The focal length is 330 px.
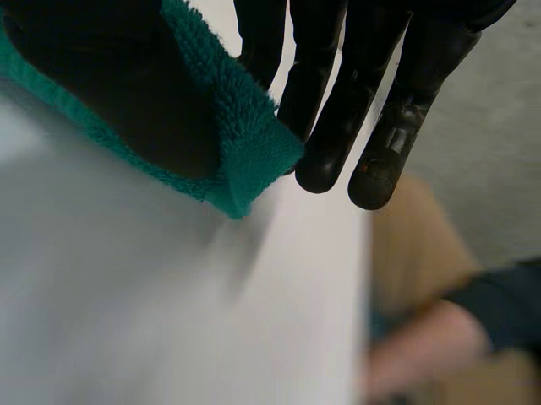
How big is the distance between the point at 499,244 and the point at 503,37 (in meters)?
0.46

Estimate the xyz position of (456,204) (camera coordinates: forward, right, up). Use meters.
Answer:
(0.737, 0.422, -0.011)

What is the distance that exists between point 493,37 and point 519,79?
88 millimetres

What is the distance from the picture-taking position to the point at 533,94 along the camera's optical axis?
1.836 ft

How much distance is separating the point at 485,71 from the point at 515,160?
195 mm

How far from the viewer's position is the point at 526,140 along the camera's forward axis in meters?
0.61

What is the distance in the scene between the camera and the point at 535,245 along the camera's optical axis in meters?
0.74

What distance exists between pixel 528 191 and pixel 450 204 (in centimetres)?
14.3

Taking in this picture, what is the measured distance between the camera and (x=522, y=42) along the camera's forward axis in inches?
20.53

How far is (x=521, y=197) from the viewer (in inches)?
26.70

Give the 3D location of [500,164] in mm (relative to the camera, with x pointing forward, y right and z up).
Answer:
(653, 460, 69)

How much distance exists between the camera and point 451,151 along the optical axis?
66.7 cm

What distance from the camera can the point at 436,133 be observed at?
2.138 feet

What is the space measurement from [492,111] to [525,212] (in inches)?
9.85

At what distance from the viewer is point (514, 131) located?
0.60 metres

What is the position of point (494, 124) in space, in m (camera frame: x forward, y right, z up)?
(0.609, 0.420, 0.140)

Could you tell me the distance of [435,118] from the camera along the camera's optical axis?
63.3 cm
